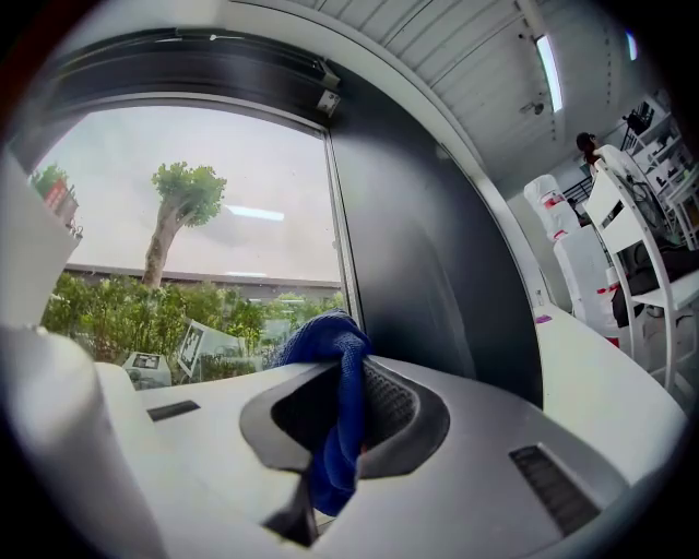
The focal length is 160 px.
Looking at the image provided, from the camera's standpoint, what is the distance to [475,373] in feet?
0.248

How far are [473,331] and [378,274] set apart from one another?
0.082m

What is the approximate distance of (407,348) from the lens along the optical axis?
0.111m

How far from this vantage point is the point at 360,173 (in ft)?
0.560

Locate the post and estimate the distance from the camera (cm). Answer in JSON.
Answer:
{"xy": [426, 251], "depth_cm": 11.0}

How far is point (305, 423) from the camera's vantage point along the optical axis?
64 millimetres

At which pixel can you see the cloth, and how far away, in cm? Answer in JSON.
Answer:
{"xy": [350, 408], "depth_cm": 8.8}

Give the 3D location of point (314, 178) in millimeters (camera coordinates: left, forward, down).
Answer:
(55, 234, -153)

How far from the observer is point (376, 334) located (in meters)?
0.132

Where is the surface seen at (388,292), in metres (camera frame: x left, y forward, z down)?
(-0.032, 0.129, 0.013)

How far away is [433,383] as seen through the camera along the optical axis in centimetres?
6.2

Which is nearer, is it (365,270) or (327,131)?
(365,270)

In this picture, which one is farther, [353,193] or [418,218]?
[353,193]

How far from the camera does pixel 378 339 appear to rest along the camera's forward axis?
0.426 ft

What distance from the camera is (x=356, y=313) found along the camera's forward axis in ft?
0.490

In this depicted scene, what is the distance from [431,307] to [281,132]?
36.5 cm

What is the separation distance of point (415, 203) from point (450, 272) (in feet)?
0.200

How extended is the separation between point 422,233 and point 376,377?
102 millimetres

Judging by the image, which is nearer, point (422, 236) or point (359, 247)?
point (422, 236)
